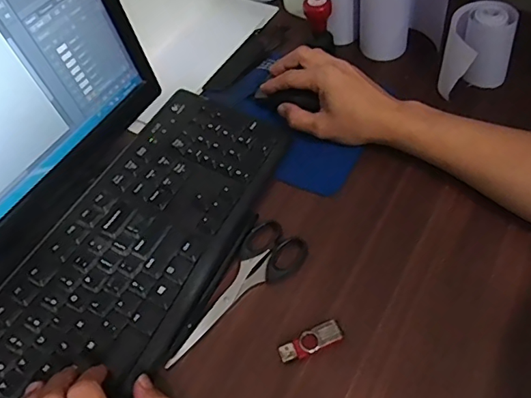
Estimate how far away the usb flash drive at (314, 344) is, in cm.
39.6
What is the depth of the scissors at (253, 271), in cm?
43.0
